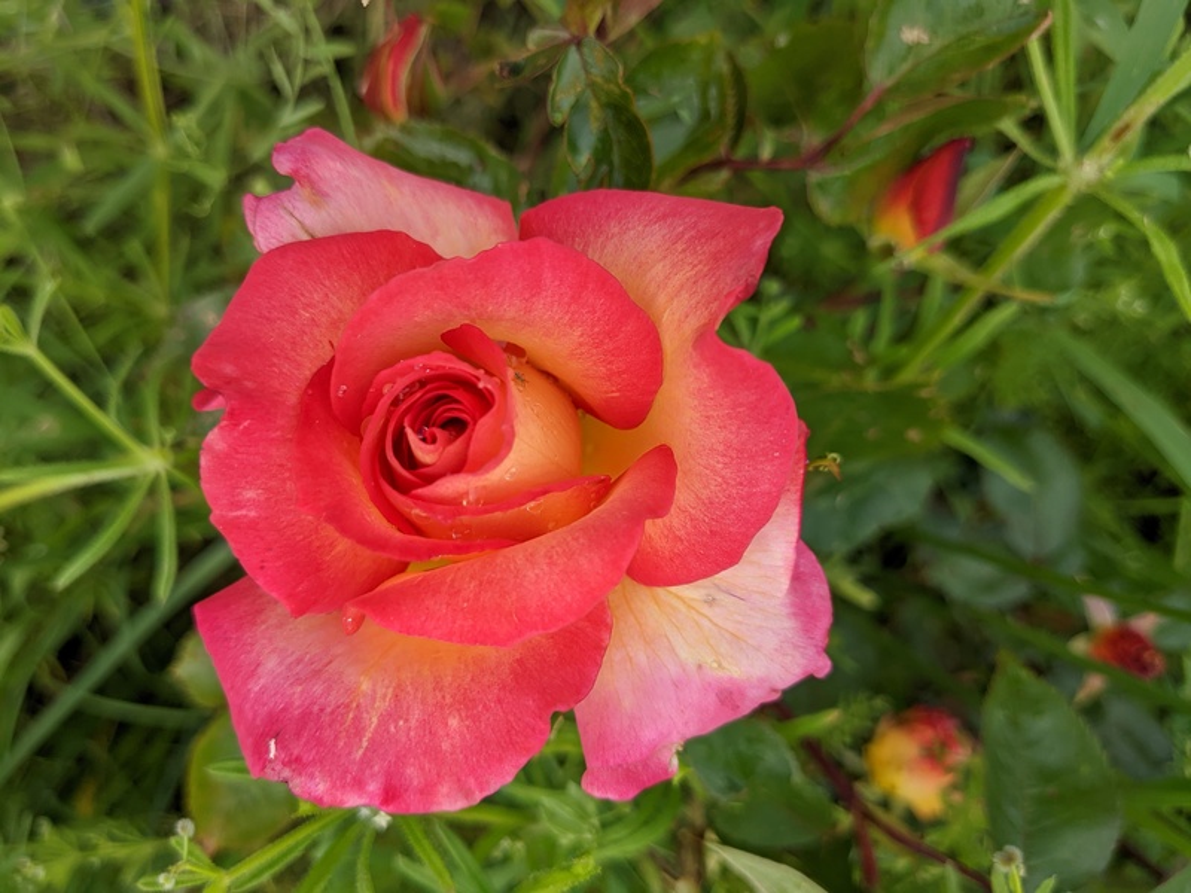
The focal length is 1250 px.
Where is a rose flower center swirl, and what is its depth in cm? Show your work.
Location: (474, 444)
Opposite edges: (363, 411), (605, 479)
Apparent size = √((605 − 363)² + (479 − 411)²) = 251 px
Actual size ≈ 3.4 cm
Depth = focal length × actual size ÷ apparent size = 1250 × 3.4 ÷ 251 = 16.9 cm
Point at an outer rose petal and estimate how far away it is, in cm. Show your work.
Location: (389, 701)
Opposite edges: (225, 689), (582, 695)
Apparent size = √((582 − 225)² + (695 − 689)²) = 357 px
Actual size ≈ 5.0 cm
Depth = focal length × actual size ÷ apparent size = 1250 × 5.0 ÷ 357 = 17.5 cm
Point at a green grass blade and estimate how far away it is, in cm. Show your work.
Location: (103, 536)
Opposite edges: (57, 590), (152, 479)
Apparent size = √((152 − 57)² + (590 − 479)²) = 146 px
Actual size ≈ 2.7 cm
Depth = focal length × actual size ÷ apparent size = 1250 × 2.7 ÷ 146 = 23.1 cm
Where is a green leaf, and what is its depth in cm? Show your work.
Location: (450, 158)
Opposite edges: (381, 134), (521, 182)
Apparent size = √((521 − 381)² + (182 − 134)²) = 148 px
Actual size ≈ 2.6 cm
Depth = focal length × actual size ÷ apparent size = 1250 × 2.6 ÷ 148 = 22.0 cm
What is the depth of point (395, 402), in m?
0.174
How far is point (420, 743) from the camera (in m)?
0.172
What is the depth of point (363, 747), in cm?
17.3
